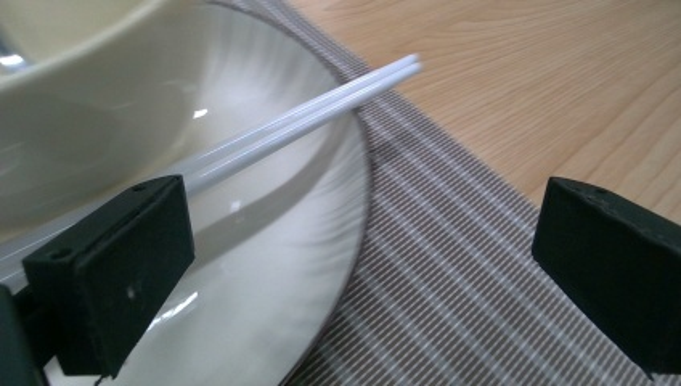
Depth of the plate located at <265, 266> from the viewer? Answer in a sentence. The depth is 11.3 cm.
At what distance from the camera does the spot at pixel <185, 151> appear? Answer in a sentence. Its depth is about 13.5 cm.
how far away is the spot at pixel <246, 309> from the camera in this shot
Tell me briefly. About 10.4 cm from the camera.
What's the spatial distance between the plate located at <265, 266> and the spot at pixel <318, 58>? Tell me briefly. Best guess: 8.2 cm.
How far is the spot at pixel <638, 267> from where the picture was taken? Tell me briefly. About 6.3 cm from the camera.
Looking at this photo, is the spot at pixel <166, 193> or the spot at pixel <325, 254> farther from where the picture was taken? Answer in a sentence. My answer is the spot at pixel <325, 254>.
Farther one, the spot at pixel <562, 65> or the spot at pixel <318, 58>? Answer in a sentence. The spot at pixel <562, 65>, it's more distant.
